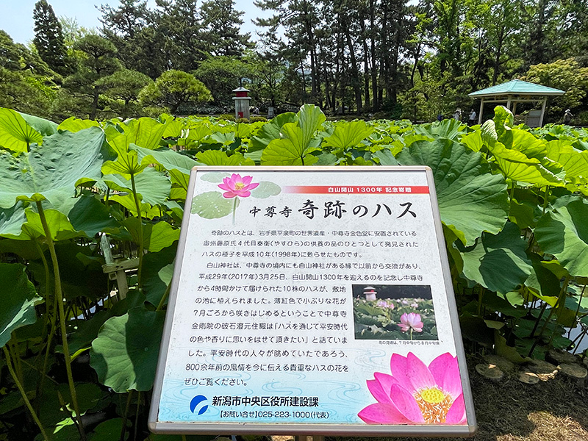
[request] how long is the red banner on sign near 357,189
(in centimeters)
[reply] 36cm
[request] Give your best guess for how wide the information sign board is. (in centimeters)
[reply] 60cm
[request] The red banner on sign near 357,189 — depth in centimeters?
[reply] 127cm
